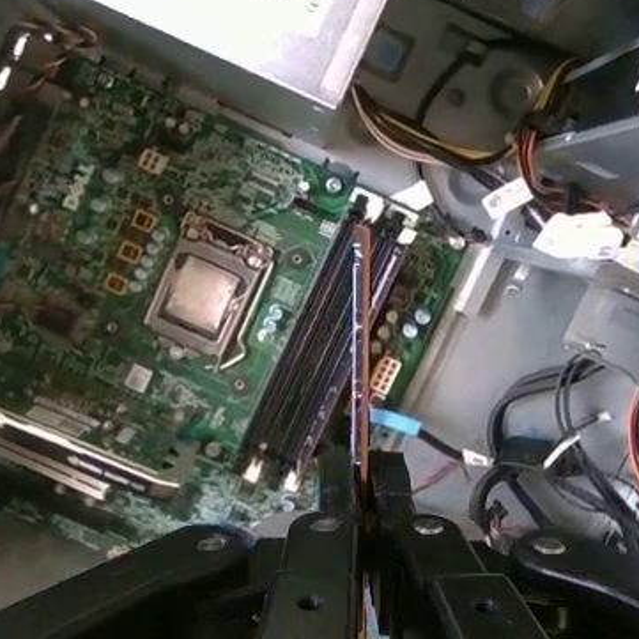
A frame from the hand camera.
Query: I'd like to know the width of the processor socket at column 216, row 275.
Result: About 5 cm
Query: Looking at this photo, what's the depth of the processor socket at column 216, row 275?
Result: About 37 cm
